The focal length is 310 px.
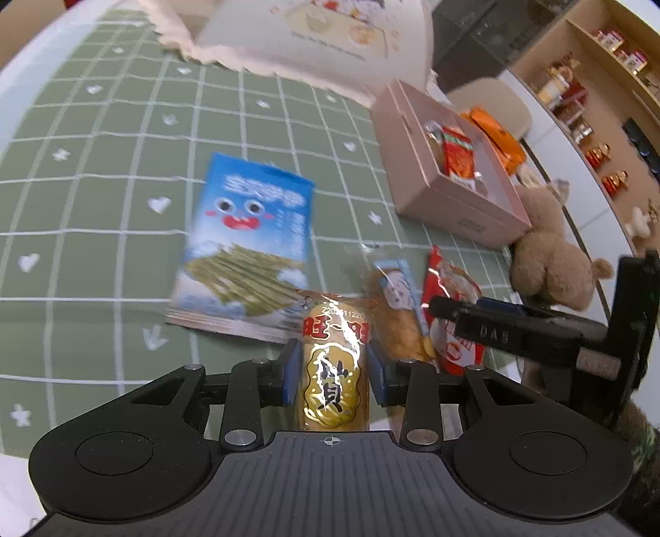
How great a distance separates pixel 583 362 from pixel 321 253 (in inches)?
8.22

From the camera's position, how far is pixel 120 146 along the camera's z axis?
0.651 ft

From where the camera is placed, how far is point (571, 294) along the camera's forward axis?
31.1cm

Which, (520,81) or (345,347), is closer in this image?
(345,347)

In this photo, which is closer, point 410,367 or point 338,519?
point 338,519

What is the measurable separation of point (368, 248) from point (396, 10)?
0.404m

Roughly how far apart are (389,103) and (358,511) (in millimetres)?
419

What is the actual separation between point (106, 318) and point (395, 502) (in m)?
0.181

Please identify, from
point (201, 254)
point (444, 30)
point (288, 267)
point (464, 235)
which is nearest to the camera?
point (201, 254)

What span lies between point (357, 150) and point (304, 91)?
0.115 metres

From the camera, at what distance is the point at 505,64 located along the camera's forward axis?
1.110m

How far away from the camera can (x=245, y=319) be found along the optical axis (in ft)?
0.597

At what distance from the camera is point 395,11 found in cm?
34.7

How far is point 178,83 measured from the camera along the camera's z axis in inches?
10.19

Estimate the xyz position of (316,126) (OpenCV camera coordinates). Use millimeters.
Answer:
(-15, -167, 325)

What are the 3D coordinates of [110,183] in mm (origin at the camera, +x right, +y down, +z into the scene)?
(-166, -67, 183)

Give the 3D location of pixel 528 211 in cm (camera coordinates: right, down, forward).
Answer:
(30.3, -9.3, 39.2)

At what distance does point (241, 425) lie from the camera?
0.064 meters

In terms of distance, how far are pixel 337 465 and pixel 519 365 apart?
354mm

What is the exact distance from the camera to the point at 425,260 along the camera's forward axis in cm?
30.9

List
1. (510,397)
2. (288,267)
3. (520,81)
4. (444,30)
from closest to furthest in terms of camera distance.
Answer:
(510,397) → (288,267) → (520,81) → (444,30)

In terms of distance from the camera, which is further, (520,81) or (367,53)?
(520,81)

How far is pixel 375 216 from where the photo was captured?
0.301 m
